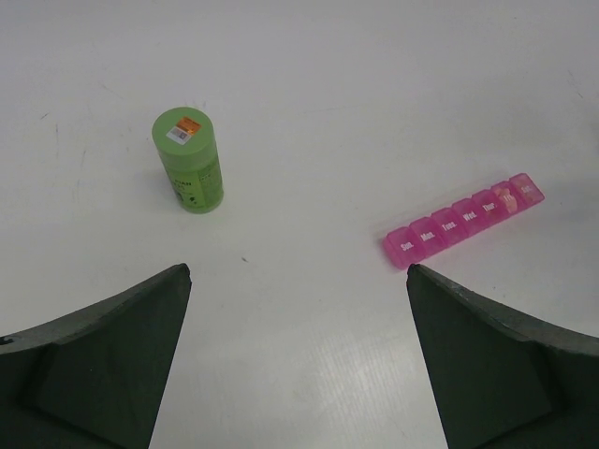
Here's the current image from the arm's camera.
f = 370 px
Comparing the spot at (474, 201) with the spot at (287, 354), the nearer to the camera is the spot at (287, 354).
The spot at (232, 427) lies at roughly 31 cm from the camera.
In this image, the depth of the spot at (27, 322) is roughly 32 cm.
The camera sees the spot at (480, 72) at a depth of 52 cm.
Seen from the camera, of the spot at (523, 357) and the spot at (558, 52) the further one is the spot at (558, 52).
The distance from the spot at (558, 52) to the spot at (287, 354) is 60 cm.
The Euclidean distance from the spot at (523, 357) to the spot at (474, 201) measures 36 cm.
